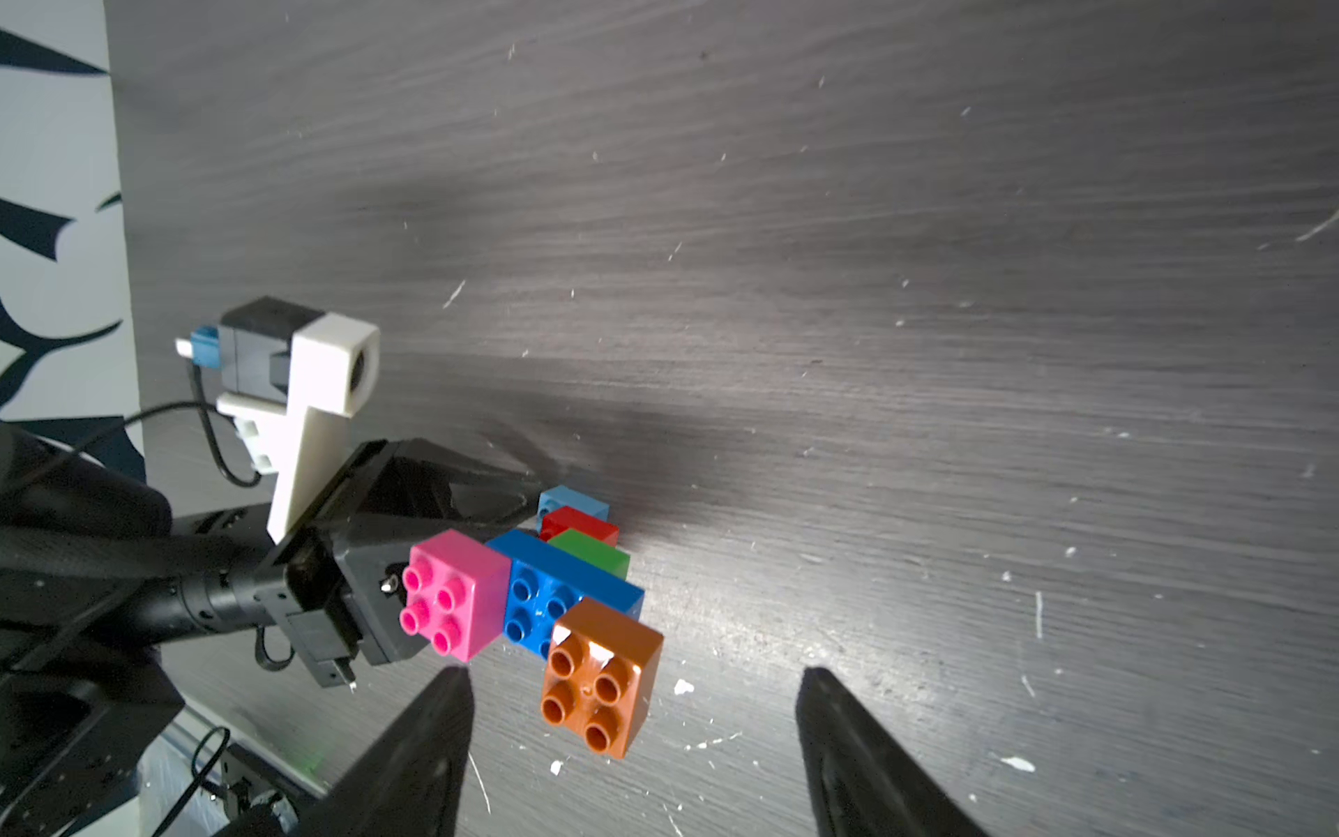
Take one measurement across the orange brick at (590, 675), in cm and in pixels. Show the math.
Real span ≈ 3.3 cm
Edges: (547, 665), (651, 689)
Span in the image = √((651 - 547)² + (689 - 665)²) = 107 px
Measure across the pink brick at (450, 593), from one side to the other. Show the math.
Real span ≈ 3.6 cm
Edges: (405, 587), (505, 602)
Span in the image = √((505 - 405)² + (602 - 587)²) = 101 px
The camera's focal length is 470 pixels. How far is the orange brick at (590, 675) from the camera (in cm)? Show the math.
Depth = focal length · real span / span in the image = 470 · 3.3 / 107 = 14.5 cm
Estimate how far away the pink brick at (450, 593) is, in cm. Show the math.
Depth = focal length · real span / span in the image = 470 · 3.6 / 101 = 16.8 cm
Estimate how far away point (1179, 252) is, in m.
0.15
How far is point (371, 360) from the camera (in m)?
0.19
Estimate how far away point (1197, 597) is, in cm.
15.4
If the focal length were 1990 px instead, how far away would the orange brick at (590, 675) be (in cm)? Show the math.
Depth = focal length · real span / span in the image = 1990 · 3.3 / 107 = 61.4 cm
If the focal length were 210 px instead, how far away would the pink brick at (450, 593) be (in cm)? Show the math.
Depth = focal length · real span / span in the image = 210 · 3.6 / 101 = 7.5 cm
